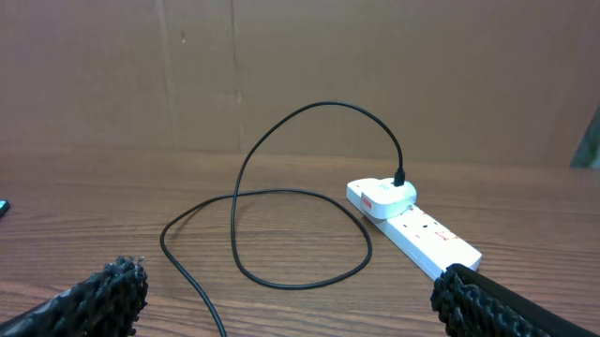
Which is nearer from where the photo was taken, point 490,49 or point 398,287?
point 398,287

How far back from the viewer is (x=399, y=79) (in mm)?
557

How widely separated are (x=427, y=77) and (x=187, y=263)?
49.8 centimetres

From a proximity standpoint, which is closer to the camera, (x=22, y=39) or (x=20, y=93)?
(x=22, y=39)

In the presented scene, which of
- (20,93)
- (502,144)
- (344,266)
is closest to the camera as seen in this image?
(344,266)

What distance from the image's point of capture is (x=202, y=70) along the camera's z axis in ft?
1.921

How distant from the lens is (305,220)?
424 millimetres

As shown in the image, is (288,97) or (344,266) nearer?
(344,266)

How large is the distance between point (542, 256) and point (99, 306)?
1.495ft

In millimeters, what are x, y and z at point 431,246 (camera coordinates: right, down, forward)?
(150, 89, 339)

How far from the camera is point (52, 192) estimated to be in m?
0.492

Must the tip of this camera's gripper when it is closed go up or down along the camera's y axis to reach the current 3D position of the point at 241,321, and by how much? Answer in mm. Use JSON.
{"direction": "down", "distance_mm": 110}

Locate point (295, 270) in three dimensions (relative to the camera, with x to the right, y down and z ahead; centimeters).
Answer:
(-0.2, 11.6, 34.2)

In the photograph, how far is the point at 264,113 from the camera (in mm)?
608

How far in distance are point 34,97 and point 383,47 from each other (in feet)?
2.373

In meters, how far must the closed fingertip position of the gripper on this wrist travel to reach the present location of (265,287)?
0.244

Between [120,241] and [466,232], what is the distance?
450mm

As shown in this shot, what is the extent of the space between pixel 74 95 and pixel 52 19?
0.144 m

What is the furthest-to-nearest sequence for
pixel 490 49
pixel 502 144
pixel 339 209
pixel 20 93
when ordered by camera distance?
pixel 20 93, pixel 502 144, pixel 490 49, pixel 339 209

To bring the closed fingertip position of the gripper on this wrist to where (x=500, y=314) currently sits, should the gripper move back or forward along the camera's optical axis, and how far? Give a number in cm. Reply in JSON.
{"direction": "back", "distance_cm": 2.4}

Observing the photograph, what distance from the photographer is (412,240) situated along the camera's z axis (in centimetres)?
35.1

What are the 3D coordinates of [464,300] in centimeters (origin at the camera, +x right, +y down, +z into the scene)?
(4.7, 3.8, 8.5)

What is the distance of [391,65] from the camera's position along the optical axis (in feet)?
1.800

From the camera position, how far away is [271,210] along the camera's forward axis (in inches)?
17.65

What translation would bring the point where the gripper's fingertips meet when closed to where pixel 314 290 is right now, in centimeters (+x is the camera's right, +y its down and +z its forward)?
(1.8, 9.4, 22.1)

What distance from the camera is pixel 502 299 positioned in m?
0.071

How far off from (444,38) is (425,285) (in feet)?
1.381
